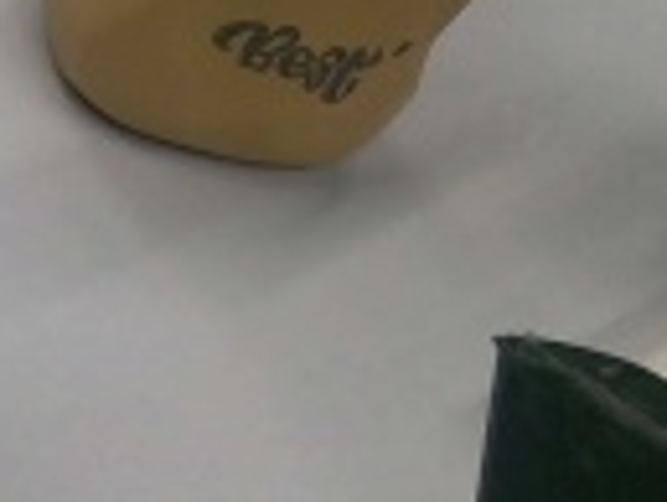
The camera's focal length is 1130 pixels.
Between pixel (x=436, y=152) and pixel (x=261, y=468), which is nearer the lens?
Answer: pixel (x=261, y=468)
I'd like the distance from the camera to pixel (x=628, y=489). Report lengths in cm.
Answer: 9.1 centimeters
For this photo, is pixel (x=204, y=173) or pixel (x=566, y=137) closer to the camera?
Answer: pixel (x=204, y=173)
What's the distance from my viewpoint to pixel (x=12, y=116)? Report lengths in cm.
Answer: 22.8 centimeters
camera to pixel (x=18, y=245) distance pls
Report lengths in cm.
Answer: 20.6 centimeters
